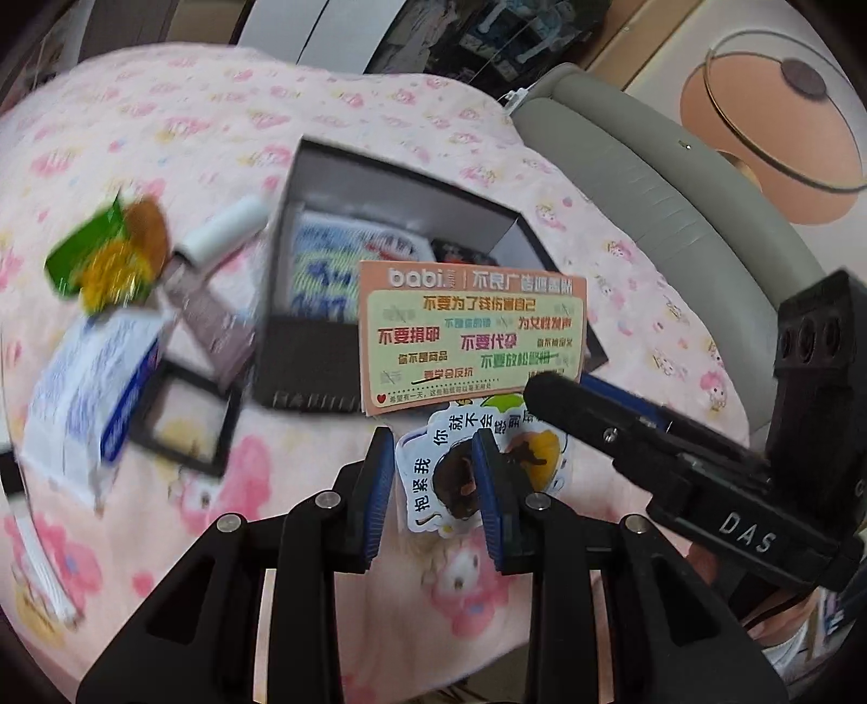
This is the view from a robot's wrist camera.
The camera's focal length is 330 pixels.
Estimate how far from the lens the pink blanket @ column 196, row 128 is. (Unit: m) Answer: 0.340 m
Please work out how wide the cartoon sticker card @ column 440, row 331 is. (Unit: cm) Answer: 5.2 cm
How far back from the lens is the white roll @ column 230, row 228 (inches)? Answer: 9.9 in
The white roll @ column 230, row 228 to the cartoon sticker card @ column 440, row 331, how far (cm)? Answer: 25.2 cm
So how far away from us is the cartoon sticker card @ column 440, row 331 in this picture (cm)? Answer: 12.3 cm
